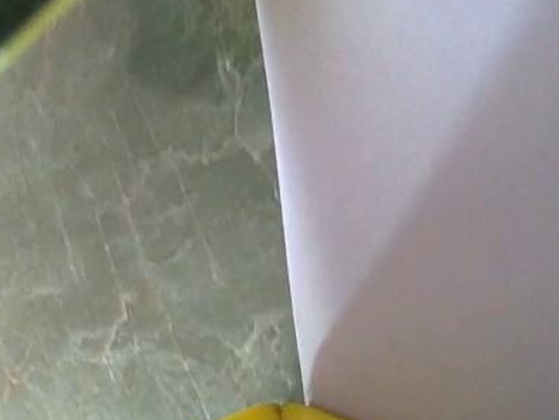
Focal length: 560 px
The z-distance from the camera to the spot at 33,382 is 0.18 meters.
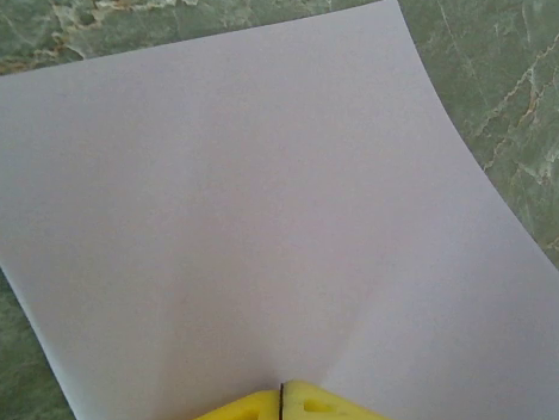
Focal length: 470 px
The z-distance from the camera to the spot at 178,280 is 0.08 meters.
